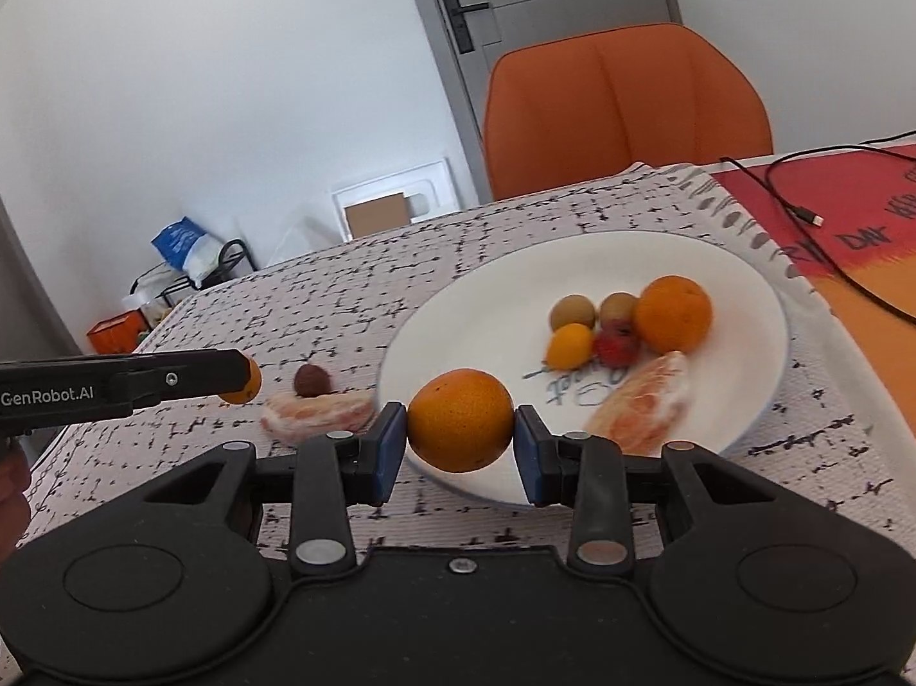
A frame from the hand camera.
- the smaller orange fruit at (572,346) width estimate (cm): 2.4
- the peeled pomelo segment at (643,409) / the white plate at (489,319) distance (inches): 5.1
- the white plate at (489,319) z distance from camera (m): 0.298
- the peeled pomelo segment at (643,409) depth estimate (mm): 189
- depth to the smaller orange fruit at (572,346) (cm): 24.5
